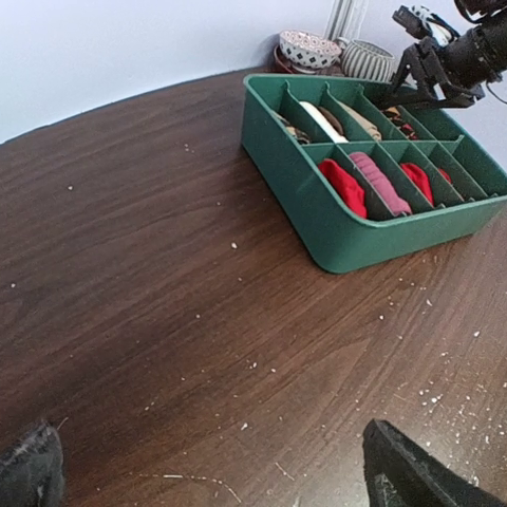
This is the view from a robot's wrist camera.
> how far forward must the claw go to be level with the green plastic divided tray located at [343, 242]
7 inches or so.
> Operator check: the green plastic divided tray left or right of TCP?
Right!
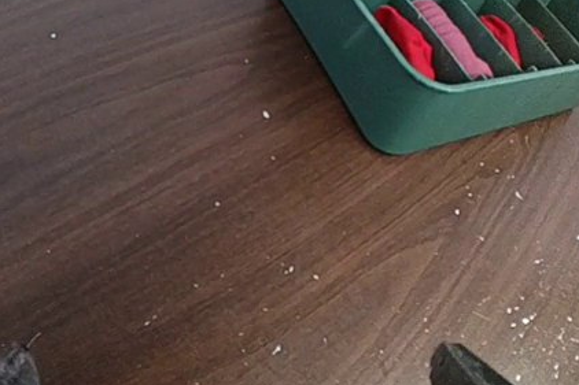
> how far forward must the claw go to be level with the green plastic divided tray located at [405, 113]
7 inches or so.
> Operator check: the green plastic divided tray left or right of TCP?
Right!
